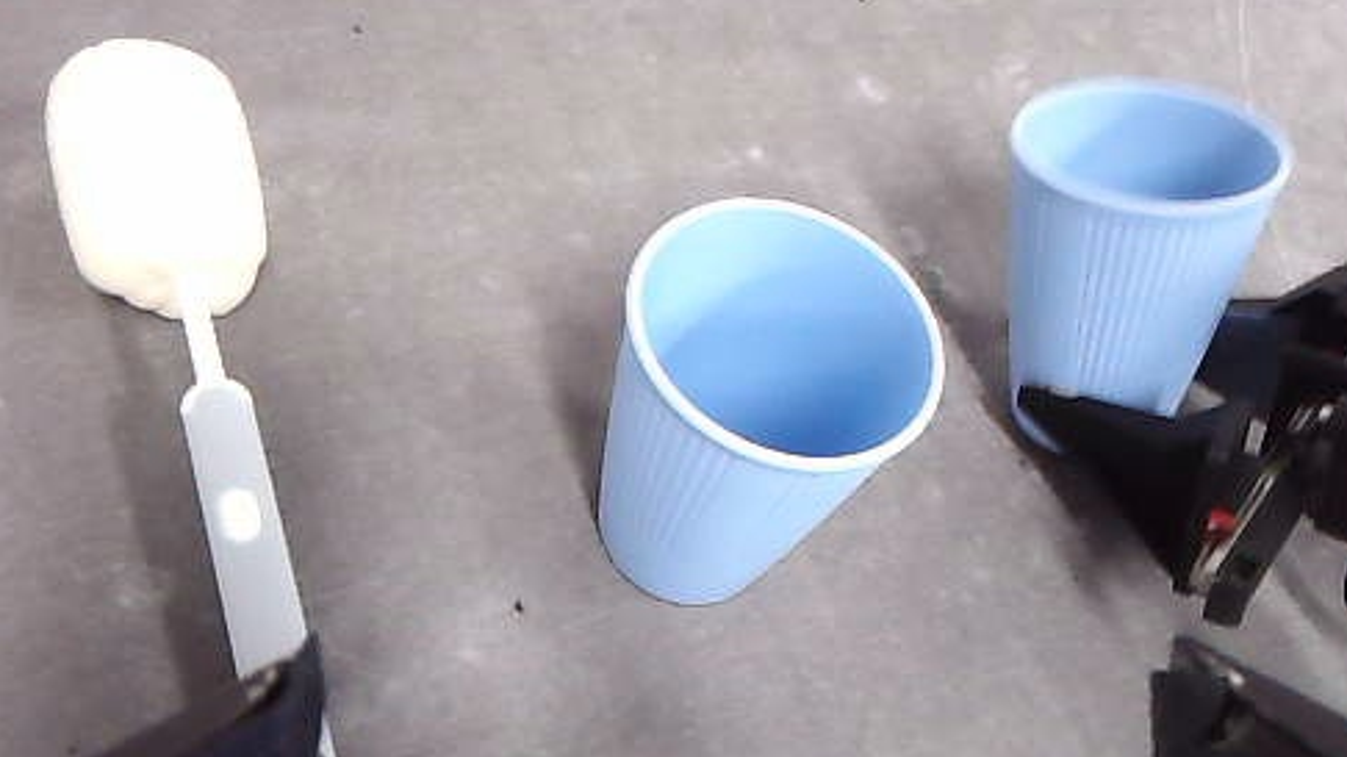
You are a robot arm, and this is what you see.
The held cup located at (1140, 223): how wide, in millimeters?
About 74 mm.

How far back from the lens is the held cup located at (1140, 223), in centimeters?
About 36.7 cm.

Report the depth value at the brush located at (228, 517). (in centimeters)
About 33.8 cm.

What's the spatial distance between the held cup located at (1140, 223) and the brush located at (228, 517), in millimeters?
About 268 mm.

